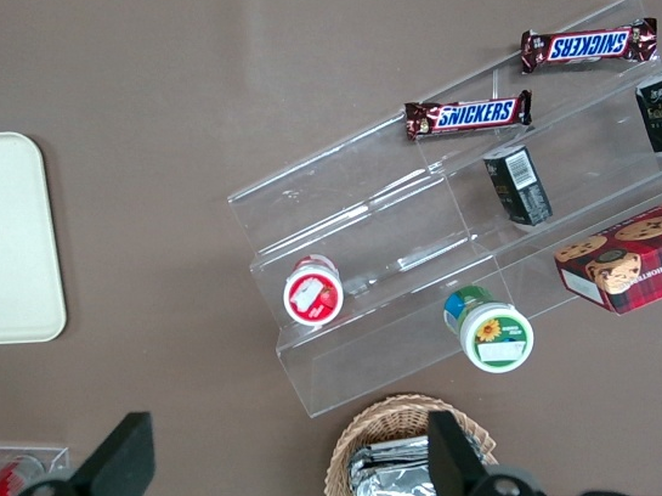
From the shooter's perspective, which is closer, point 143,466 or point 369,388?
point 143,466

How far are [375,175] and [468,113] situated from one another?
123 mm

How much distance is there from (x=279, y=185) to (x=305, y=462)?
0.361m

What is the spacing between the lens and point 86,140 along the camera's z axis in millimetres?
562

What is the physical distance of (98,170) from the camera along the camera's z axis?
1.865 feet

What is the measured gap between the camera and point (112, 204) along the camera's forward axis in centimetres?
57.5

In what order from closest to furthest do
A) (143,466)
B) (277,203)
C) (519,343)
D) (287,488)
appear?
(143,466)
(519,343)
(277,203)
(287,488)

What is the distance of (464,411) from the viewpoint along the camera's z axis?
0.619 metres

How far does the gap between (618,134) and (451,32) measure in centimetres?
22.6

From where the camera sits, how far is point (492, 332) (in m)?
0.354

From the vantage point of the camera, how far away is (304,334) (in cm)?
49.6

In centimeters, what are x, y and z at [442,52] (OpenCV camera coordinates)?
(12.6, -22.0, 54.8)

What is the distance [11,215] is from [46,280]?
8.6 cm

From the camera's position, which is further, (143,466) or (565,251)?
(565,251)

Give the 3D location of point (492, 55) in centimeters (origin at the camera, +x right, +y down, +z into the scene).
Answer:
(18.2, -21.7, 54.8)

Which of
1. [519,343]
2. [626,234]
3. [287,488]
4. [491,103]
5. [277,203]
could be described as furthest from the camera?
[287,488]

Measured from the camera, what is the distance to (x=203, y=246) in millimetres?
583

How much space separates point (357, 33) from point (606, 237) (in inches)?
13.21

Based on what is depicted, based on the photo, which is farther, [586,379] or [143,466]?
[586,379]

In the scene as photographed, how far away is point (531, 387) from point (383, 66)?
434mm

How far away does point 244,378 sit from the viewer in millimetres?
613

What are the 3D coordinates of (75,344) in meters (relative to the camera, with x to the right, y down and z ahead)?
(-0.321, 0.122, 0.605)

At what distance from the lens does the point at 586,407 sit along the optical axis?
0.619 m
